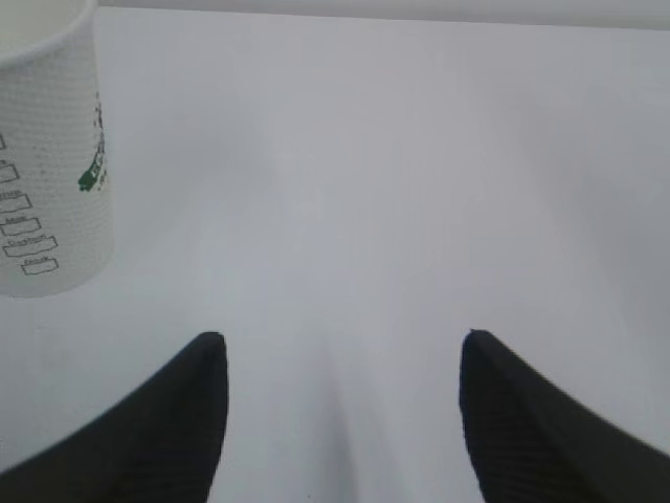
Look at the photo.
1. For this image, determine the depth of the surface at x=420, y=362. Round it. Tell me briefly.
Roughly 9 inches.
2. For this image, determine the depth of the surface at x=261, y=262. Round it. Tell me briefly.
Roughly 10 inches.
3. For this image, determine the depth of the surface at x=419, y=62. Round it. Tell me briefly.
Roughly 16 inches.
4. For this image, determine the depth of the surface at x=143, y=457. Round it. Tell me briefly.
Roughly 3 inches.
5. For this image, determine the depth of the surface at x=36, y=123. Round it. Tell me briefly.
Roughly 6 inches.
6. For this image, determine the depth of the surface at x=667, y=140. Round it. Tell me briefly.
Roughly 15 inches.
